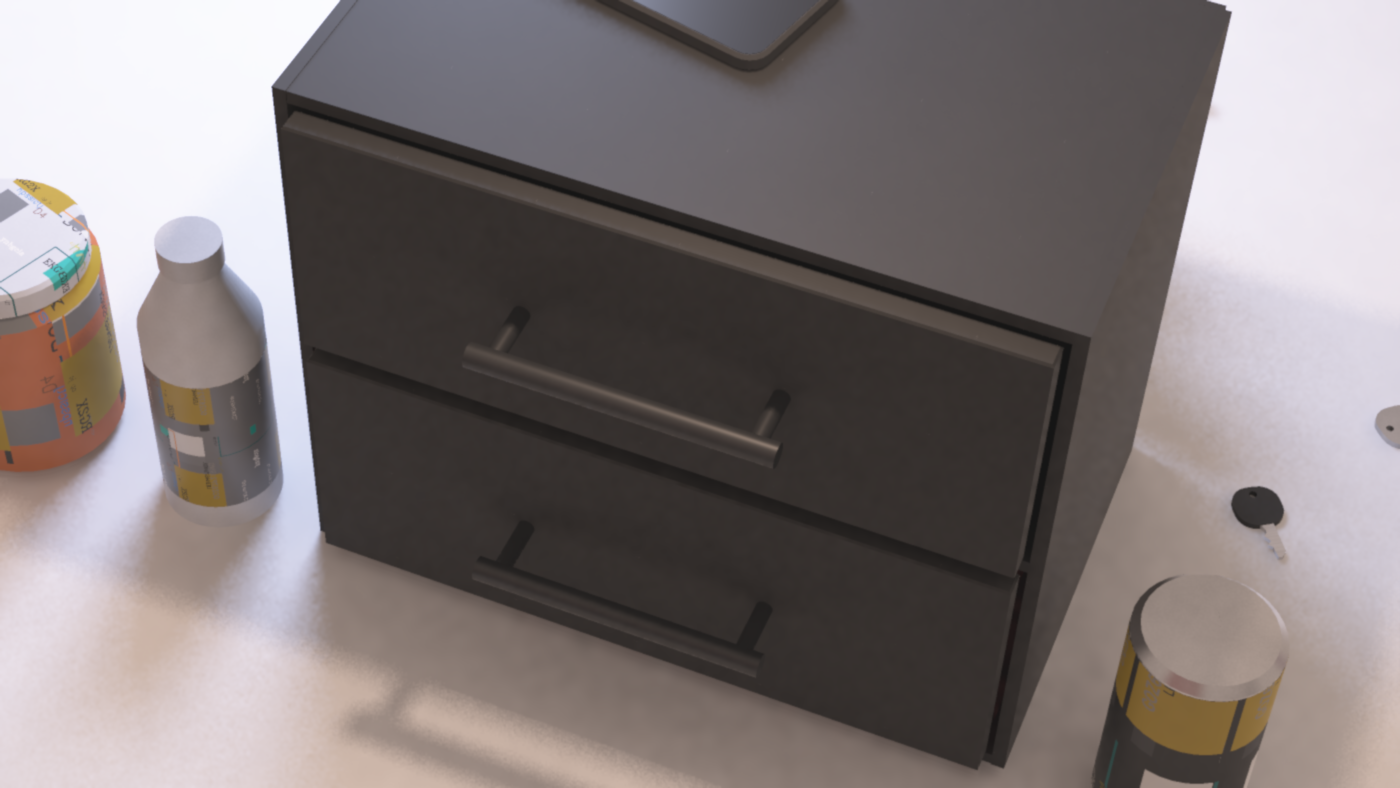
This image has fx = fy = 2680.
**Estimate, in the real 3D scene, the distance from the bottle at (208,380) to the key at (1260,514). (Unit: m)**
about 0.5 m

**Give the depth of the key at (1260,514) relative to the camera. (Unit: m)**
about 1.3 m

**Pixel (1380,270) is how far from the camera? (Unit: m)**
about 1.4 m

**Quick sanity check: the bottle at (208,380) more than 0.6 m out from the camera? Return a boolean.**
true

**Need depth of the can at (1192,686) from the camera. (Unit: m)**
about 1.1 m

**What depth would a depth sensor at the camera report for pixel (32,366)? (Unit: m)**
about 1.2 m

